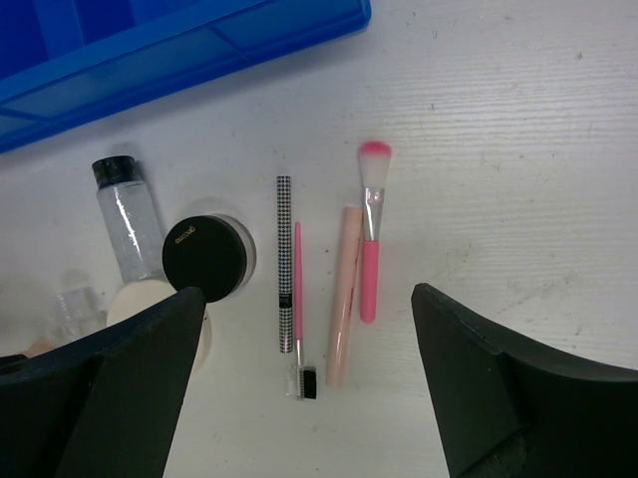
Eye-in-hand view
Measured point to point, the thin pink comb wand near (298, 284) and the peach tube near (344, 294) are 3.4 cm apart.
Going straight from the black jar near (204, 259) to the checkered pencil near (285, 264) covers 5.6 cm.
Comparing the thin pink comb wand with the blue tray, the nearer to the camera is the blue tray.
